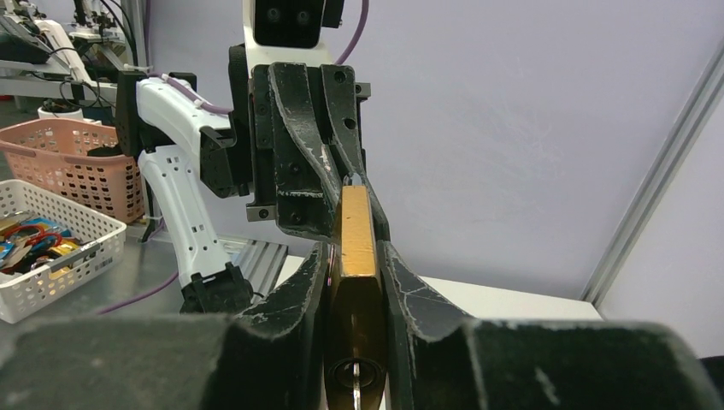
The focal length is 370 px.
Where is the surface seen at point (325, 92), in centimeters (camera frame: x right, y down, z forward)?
(-2.2, -6.6, 21.7)

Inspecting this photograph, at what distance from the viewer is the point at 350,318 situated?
8.9 cm

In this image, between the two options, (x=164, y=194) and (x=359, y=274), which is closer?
(x=359, y=274)

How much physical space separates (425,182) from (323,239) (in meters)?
0.587

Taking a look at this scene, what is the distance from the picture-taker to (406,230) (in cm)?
82.3

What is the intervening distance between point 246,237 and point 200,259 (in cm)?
36.0

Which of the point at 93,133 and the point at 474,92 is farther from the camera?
the point at 93,133

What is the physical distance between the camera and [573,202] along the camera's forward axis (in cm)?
77.1

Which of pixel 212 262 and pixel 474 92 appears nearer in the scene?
pixel 212 262

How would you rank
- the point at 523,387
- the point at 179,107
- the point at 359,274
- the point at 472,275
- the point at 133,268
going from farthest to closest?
the point at 472,275 > the point at 133,268 > the point at 179,107 > the point at 359,274 > the point at 523,387

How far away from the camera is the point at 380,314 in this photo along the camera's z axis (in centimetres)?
8.9

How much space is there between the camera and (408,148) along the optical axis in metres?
0.739

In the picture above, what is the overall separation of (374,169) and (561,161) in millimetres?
372

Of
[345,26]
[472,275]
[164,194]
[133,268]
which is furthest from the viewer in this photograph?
[472,275]

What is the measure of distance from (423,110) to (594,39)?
1.023ft

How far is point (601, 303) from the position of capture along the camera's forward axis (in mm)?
836

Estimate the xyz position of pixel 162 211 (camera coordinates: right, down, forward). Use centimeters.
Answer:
(-27.4, 0.9, 50.5)

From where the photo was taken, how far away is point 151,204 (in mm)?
808

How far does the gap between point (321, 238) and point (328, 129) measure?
0.205ft

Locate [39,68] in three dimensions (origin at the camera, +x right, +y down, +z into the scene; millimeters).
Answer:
(-459, -193, 521)

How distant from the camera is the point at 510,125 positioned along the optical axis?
2.323ft

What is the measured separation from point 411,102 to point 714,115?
0.529 meters

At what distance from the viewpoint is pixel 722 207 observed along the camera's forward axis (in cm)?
60.8
